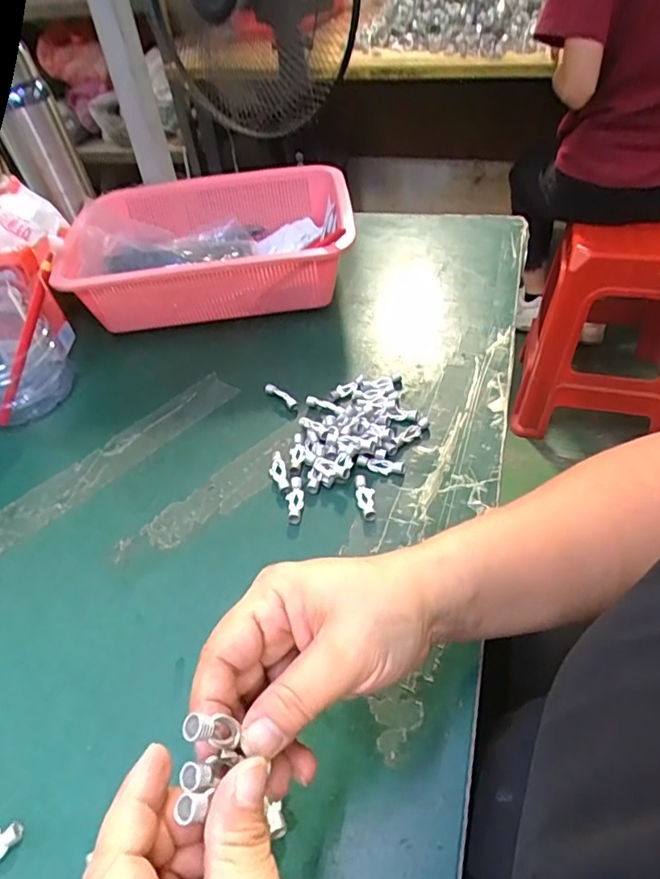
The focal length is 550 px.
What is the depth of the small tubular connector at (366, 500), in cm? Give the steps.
Endpoints: (364, 475), (366, 520)
True size ≈ 3.3 cm
Size in the image = √((366 − 364)² + (520 − 475)²) = 45 px
Distance = focal length × true size / size in the image = 550 × 3.3 / 45 = 40.3 cm
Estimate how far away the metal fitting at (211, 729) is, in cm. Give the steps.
Endpoints: (181, 729), (240, 732)
True size ≈ 2.1 cm
Size in the image = √((240 − 181)² + (732 − 729)²) = 59 px
Distance = focal length × true size / size in the image = 550 × 2.1 / 59 = 19.6 cm
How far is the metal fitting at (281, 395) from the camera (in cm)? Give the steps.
Endpoints: (265, 385), (297, 408)
True size ≈ 3.5 cm
Size in the image = √((297 − 265)² + (408 − 385)²) = 39 px
Distance = focal length × true size / size in the image = 550 × 3.5 / 39 = 49.4 cm
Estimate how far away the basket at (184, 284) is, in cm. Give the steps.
Endpoints: (52, 268), (355, 230)
True size ≈ 34.1 cm
Size in the image = √((355 − 52)² + (268 − 230)²) = 305 px
Distance = focal length × true size / size in the image = 550 × 34.1 / 305 = 61.5 cm
